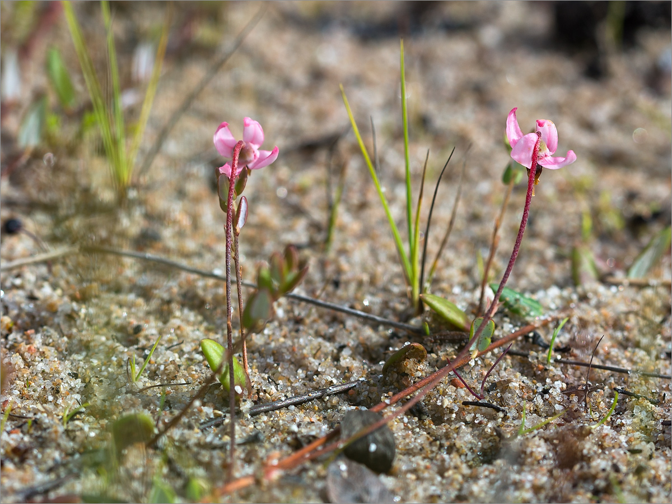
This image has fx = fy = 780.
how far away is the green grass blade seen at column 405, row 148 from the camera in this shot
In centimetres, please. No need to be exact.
I'd say 12 centimetres.

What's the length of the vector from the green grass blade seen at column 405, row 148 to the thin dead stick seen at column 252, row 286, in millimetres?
It's about 33 millimetres.

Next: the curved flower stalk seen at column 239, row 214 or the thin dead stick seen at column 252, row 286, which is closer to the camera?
That's the curved flower stalk.

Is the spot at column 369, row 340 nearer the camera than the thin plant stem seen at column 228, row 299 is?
No.

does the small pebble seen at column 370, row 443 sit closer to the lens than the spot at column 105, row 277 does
Yes.

